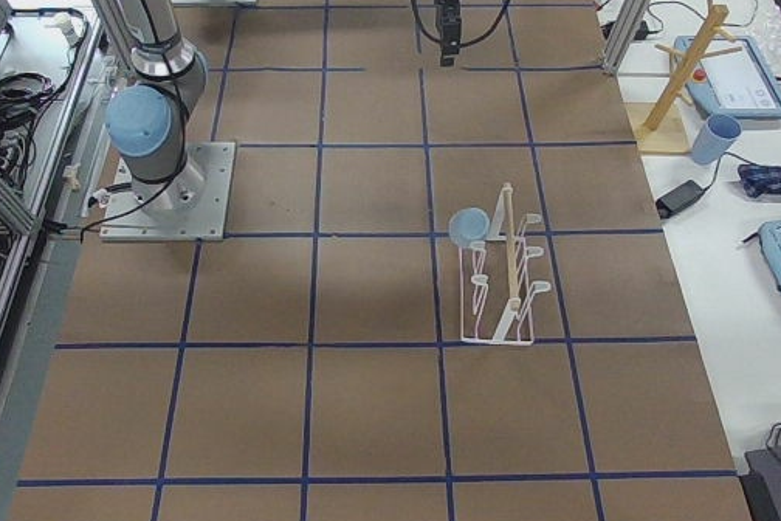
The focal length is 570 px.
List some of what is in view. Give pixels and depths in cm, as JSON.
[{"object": "plaid blue pencil case", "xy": [775, 180], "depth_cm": 129.2}, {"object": "wooden mug tree stand", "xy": [665, 124], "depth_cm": 140.0}, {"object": "black power adapter", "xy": [677, 199], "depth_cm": 128.5}, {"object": "blue cup on desk", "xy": [719, 132], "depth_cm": 129.8}]
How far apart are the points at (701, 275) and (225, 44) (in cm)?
124.9
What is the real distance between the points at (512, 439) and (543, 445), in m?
0.052
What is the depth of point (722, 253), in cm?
123.9
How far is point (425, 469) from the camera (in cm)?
95.1
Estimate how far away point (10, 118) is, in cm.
218.1
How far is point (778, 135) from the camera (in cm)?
140.4
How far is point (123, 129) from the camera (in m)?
1.017
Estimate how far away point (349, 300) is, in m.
1.108
